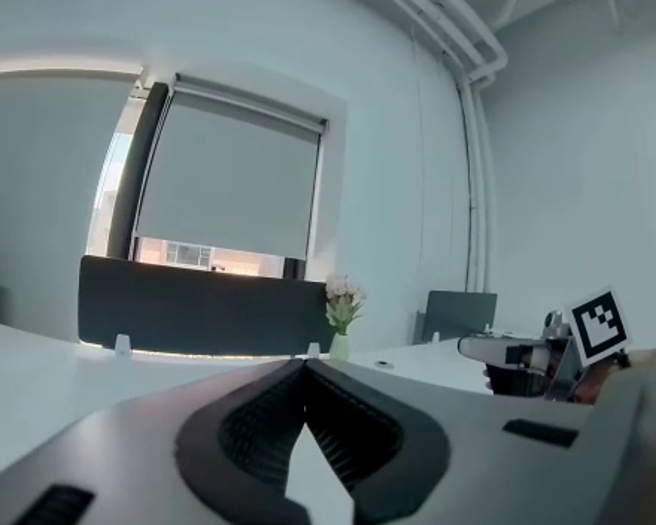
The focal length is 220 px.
Question: What depth would a depth sensor at the camera report for point 506,257? In mm, please.
Answer: 1375 mm.

Question: Roughly how far is point 298,137 from point 482,218 in the actual scene? In mm, please.
Answer: 1235 mm.

Question: What's the distance to point 298,137 from the camera position? In mm, please.
Answer: 936 mm.

Question: what is distance of point 410,170 to the camera
In mm, please.
Answer: 1045 mm.

Question: I want to know how far point 465,76 is from the camera. In mm, please.
Answer: 1333 mm.

Question: Which of point 146,321 or point 482,218 is the shorter distance from the camera?
Answer: Point 146,321.

Question: Point 181,217 to point 506,257, how far? In mm, please.
Answer: 1894 mm.

Question: please estimate depth for point 181,217
In mm, please.
Answer: 703 mm.

